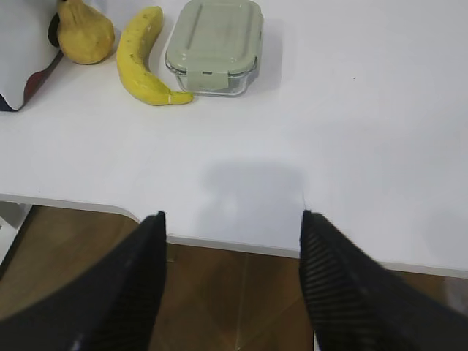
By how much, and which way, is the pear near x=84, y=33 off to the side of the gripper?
17.4cm to the left
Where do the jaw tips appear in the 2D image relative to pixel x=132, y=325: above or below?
above
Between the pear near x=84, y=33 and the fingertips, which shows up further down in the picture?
the fingertips
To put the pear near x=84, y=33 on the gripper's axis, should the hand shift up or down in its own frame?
up
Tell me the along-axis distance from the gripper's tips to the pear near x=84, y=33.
roughly 37.6cm
